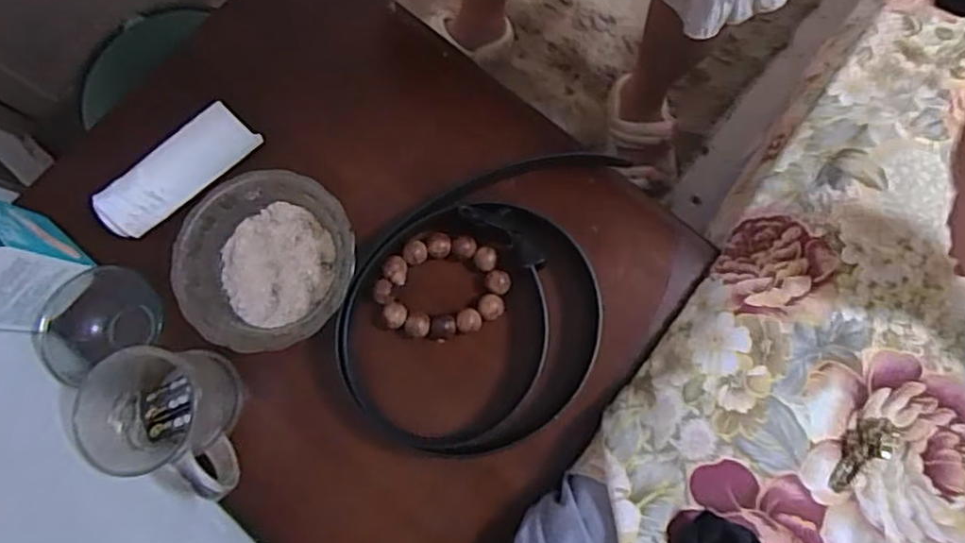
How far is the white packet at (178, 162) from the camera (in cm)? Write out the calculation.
Endpoints: (105, 228), (242, 122)
Actual span ≈ 14.0 cm
Span in pixels = √((242 - 105)² + (228 - 122)²) = 173 px
Focal length ≈ 660 px
Distance from the camera = focal length × actual span / span in pixels = 660 × 14.0 / 173 = 53.4 cm
